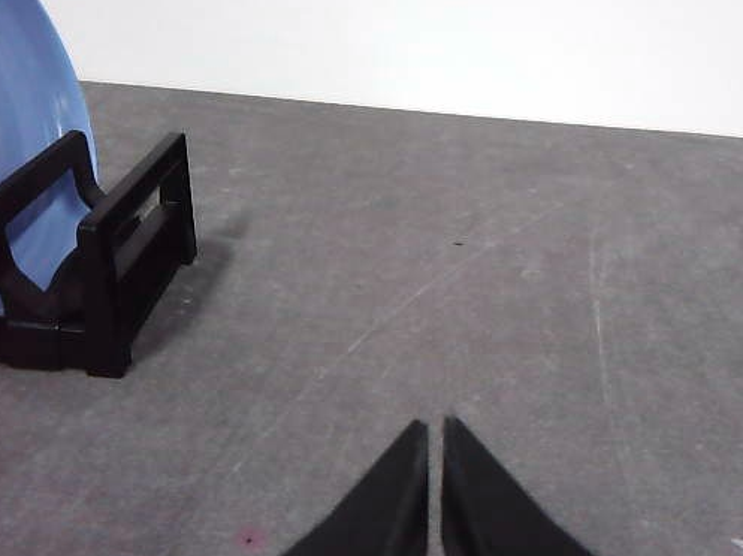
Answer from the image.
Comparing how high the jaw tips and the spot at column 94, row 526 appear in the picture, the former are higher.
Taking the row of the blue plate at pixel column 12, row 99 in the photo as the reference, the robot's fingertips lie below it.
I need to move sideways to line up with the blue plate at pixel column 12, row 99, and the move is 23 centimetres left.
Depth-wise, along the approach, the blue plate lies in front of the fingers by 28 centimetres.
